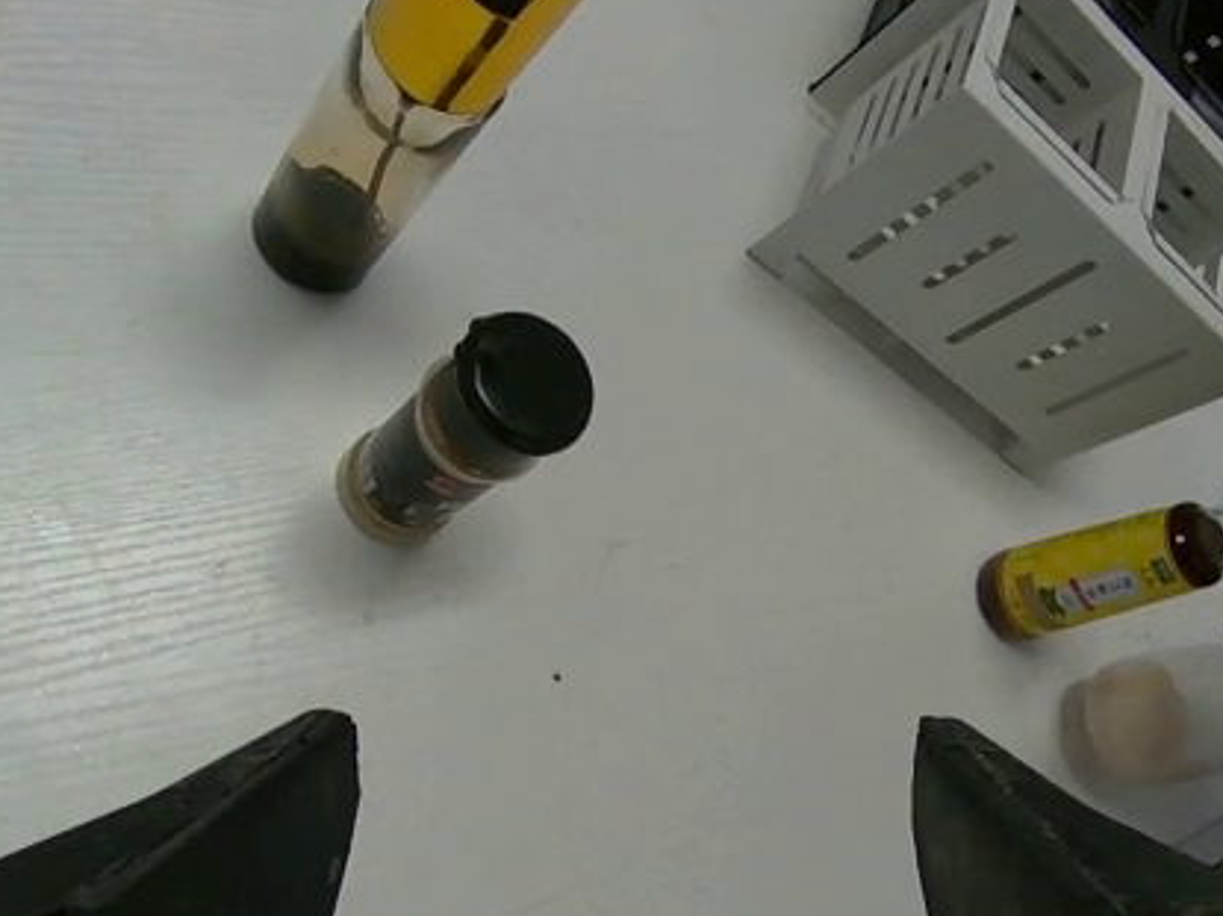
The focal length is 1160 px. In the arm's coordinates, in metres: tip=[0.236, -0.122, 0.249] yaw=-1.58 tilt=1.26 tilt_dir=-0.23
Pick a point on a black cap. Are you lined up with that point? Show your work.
Black cap: pixel (526, 381)
Going straight down, the gripper lands at: (199, 867)
Error right in the picture ≈ 0.045 m
Error up in the picture ≈ 0.123 m
Picture right, in the arm's axes = (cos(yaw), sin(yaw)) = (cos(-1.58), sin(-1.58)) = (-0.009, -1.000)
Picture up, in the arm's axes = (-sin(yaw), cos(yaw)) = (1.000, -0.009)
Move = error right × picture right + error up × picture up = 0.045 × (-0.009, -1.000) + 0.123 × (1.000, -0.009) = (0.123, -0.046) m
New position = tip + move = (0.236, -0.122) + (0.123, -0.046) = (0.359, -0.168) m
Distance to move = √(0.123² + (-0.046)²) = 0.131 m
Lined up (within 0.02 m)? 0.131 ≥ 0.02, so no
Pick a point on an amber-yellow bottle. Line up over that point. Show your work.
Amber-yellow bottle: pixel (1062, 581)
Going straight down, the gripper lands at: (199, 867)
Error right in the picture ≈ 0.337 m
Error up in the picture ≈ 0.138 m
Picture right, in the arm's axes = (cos(yaw), sin(yaw)) = (cos(-1.58), sin(-1.58)) = (-0.009, -1.000)
Picture up, in the arm's axes = (-sin(yaw), cos(yaw)) = (1.000, -0.009)
Move = error right × picture right + error up × picture up = 0.337 × (-0.009, -1.000) + 0.138 × (1.000, -0.009) = (0.135, -0.338) m
New position = tip + move = (0.236, -0.122) + (0.135, -0.338) = (0.371, -0.460) m
Distance to move = √(0.135² + (-0.338)²) = 0.364 m
Lined up to begin with (within 0.02 m)? 0.364 ≥ 0.02, so no
